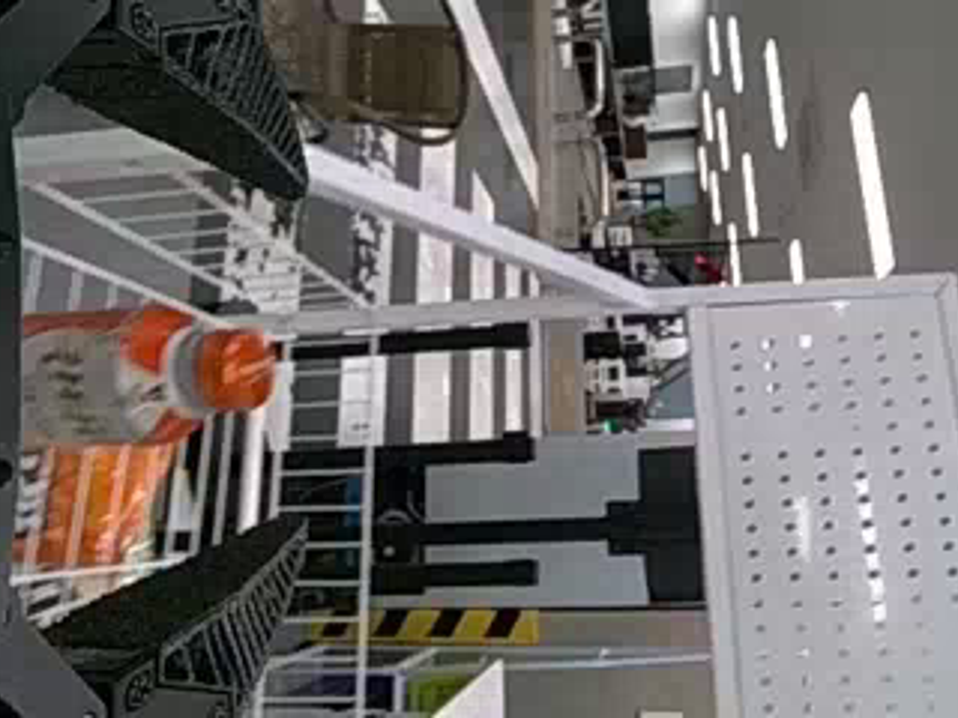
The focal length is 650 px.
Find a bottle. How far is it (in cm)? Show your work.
Pixel: (127, 372)
Endpoints: (145, 309), (149, 444)
Span in pixels = sqrt((149 - 145)^2 + (444 - 309)^2) = 135 px
Real span: about 6.1 cm
Distance = focal length * real span / span in pixels = 650 * 6.1 / 135 = 29.4 cm
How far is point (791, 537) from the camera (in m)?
0.433
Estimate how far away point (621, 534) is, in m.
1.344
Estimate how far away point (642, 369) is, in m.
9.824
